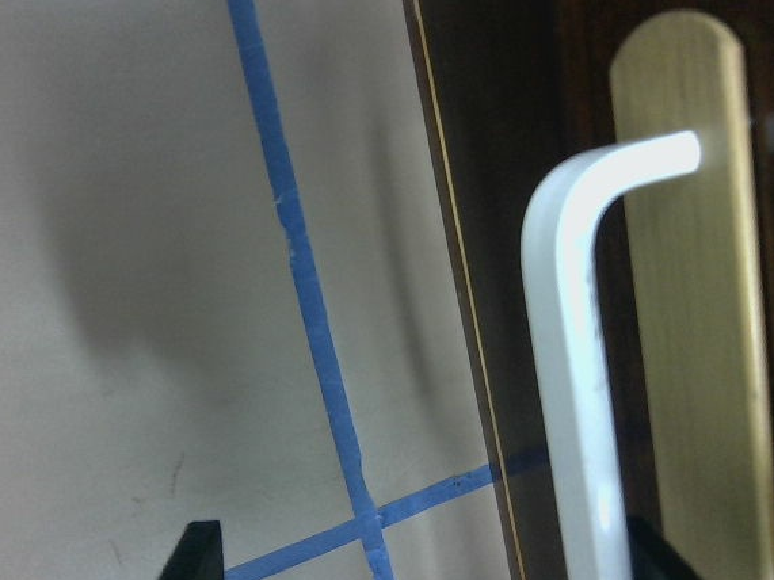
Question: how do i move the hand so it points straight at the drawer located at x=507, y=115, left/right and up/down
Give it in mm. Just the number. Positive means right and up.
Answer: 36, 115

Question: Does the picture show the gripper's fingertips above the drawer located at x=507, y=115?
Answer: no

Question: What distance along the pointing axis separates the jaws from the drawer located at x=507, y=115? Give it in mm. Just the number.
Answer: 64

